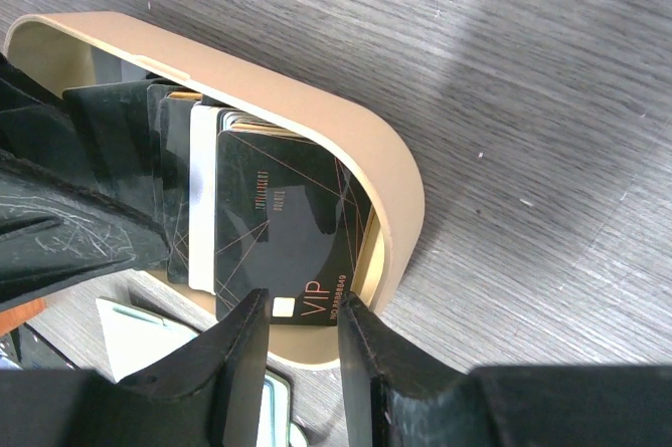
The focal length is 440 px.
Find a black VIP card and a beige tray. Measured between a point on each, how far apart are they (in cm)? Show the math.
Black VIP card: pixel (292, 200), depth: about 15.6 cm
Beige tray: pixel (49, 39), depth: about 18.2 cm
Offset in the image plane: about 12.6 cm
Depth offset = 18.2 - 15.6 = 2.6 cm
Straight-line distance = sqrt(offset in the image plane^2 + depth offset^2) = sqrt(12.6^2 + 2.6^2) = 12.9 cm
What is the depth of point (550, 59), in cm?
12.1
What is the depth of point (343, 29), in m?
0.148
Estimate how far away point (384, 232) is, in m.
0.125
